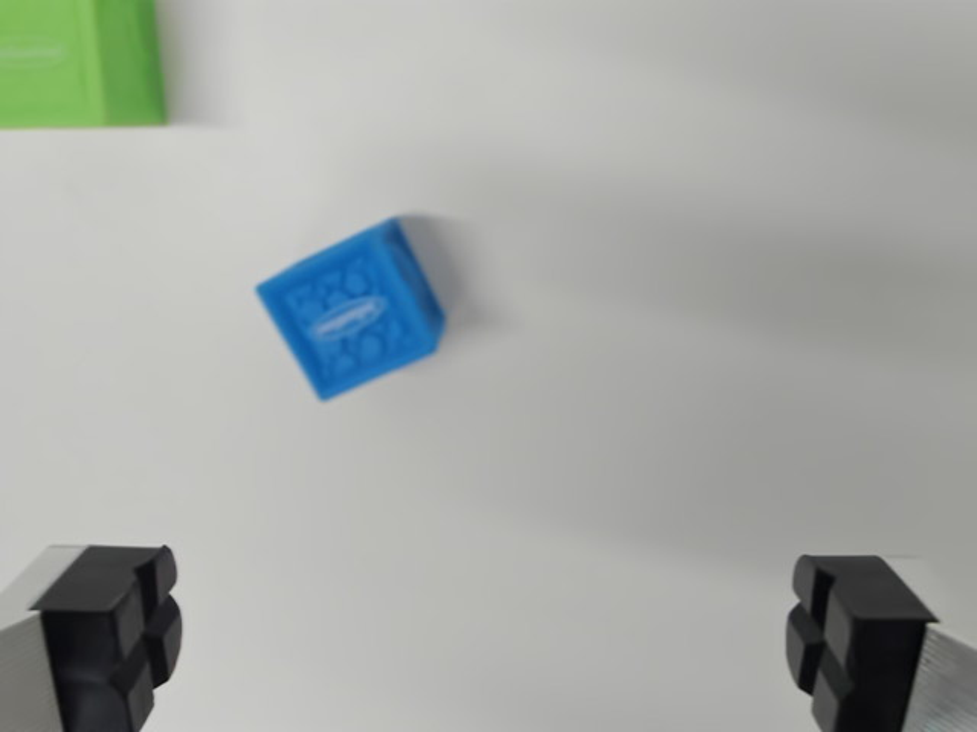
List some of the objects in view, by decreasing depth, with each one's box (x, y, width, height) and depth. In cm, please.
- blue cube: [258, 220, 186, 180]; 30.4 cm
- green block: [0, 0, 166, 128]; 27.8 cm

